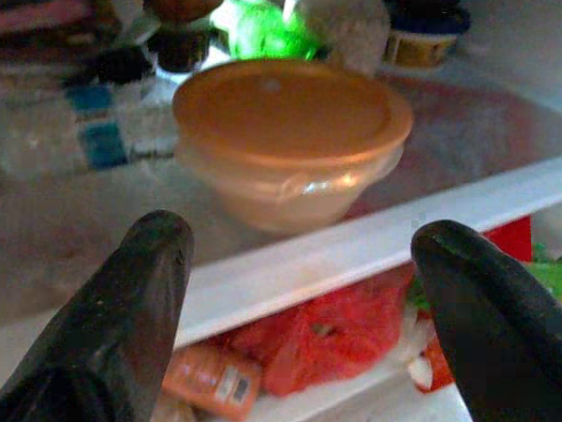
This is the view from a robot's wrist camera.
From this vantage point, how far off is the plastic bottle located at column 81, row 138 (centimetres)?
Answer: About 23.7 cm.
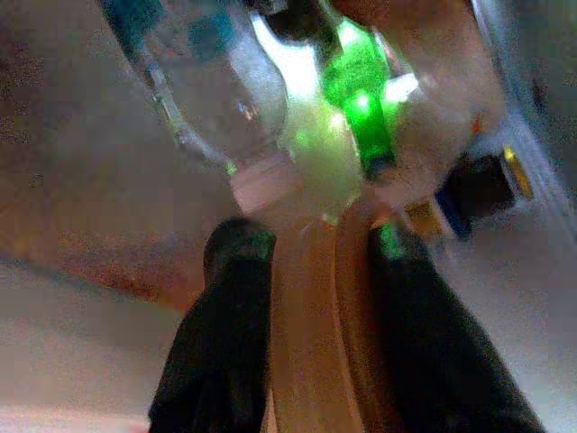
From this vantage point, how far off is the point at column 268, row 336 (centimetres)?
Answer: About 6.4 cm.
